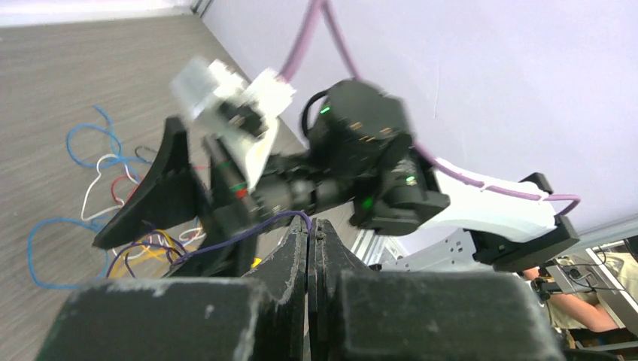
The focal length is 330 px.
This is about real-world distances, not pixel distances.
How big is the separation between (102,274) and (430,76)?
70.7cm

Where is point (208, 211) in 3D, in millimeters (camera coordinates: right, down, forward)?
(-88, 24, 259)

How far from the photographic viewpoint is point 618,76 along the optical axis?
1.941 ft

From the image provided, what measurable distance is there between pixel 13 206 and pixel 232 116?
41.1cm

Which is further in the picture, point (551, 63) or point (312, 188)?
point (551, 63)

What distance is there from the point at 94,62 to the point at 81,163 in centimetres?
21.1

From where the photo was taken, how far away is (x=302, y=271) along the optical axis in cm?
8.4

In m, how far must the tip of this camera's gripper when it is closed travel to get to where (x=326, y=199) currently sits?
0.124

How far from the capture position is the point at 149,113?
59.8 cm

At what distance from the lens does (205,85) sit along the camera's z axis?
175mm

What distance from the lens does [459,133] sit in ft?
2.456

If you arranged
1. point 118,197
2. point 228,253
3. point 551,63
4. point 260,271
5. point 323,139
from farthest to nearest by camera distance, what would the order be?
point 551,63, point 118,197, point 323,139, point 228,253, point 260,271

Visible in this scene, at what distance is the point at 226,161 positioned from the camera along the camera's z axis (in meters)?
0.222

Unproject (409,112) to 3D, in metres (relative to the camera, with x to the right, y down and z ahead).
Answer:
(0.215, -0.163, 0.770)

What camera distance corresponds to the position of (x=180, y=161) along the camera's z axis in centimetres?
24.8

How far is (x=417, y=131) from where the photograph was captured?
78.3cm

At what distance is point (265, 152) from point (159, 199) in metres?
0.111

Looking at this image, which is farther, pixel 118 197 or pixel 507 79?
pixel 507 79

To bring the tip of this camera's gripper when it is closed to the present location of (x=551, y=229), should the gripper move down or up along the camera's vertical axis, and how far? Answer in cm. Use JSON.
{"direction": "down", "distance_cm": 3.9}

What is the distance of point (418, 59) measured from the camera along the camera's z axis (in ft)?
2.343

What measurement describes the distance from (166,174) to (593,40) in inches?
29.21

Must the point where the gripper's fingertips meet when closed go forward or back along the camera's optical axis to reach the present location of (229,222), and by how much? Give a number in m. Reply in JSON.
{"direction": "forward", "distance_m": 0.045}

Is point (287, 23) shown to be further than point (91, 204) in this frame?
Yes

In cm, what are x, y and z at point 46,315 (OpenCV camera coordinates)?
(-32.0, 15.8, 37.8)

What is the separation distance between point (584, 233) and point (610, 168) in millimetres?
165

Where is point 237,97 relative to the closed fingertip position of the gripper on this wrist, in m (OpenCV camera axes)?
(-0.041, -0.063, 0.025)

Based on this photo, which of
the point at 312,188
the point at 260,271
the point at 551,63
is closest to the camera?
the point at 260,271
